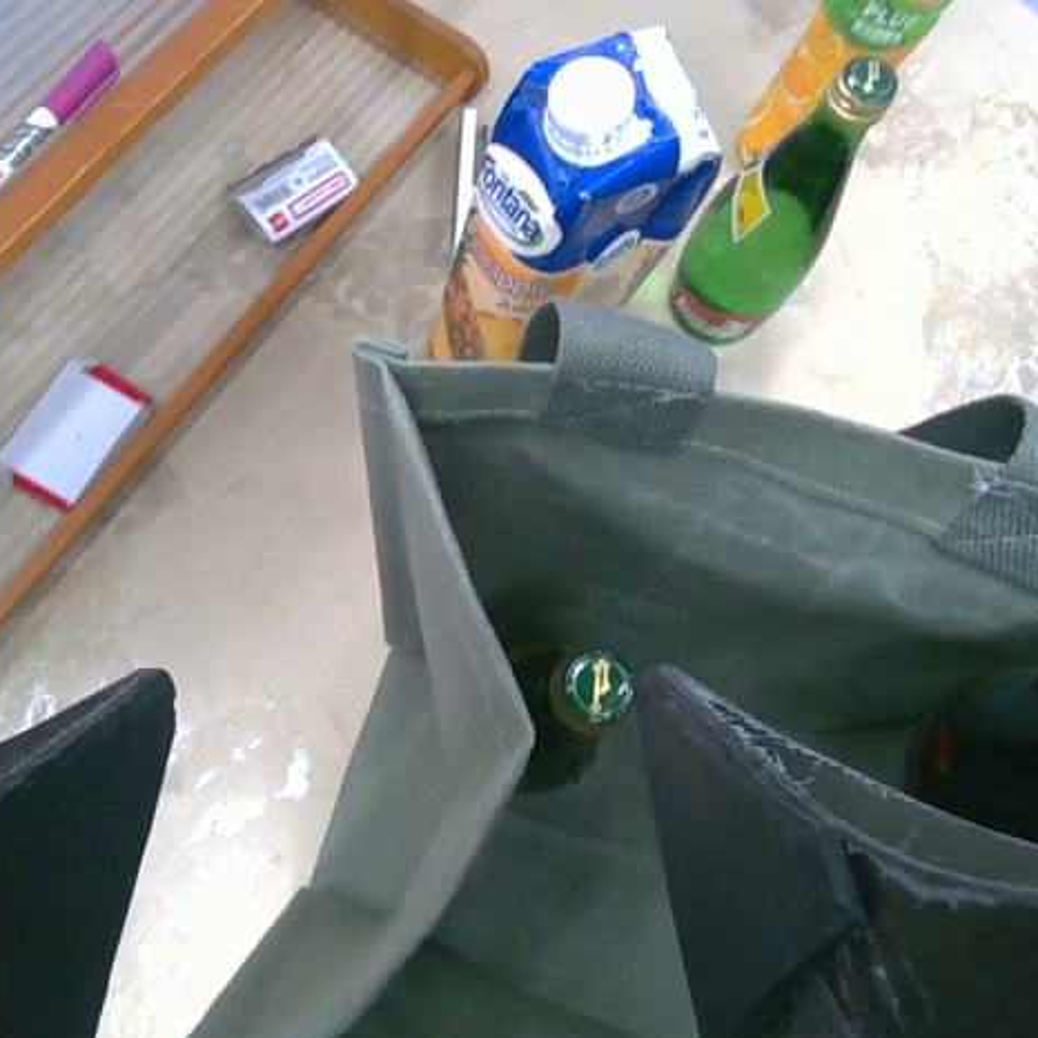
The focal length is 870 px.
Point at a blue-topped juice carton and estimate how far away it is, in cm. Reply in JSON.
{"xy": [593, 168], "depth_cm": 29.7}
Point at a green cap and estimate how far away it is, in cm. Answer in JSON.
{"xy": [591, 691], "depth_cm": 28.6}
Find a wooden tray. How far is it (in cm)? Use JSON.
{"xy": [63, 268], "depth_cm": 51.4}
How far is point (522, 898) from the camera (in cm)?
43.7
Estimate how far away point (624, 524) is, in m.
0.285
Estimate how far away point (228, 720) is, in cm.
45.2
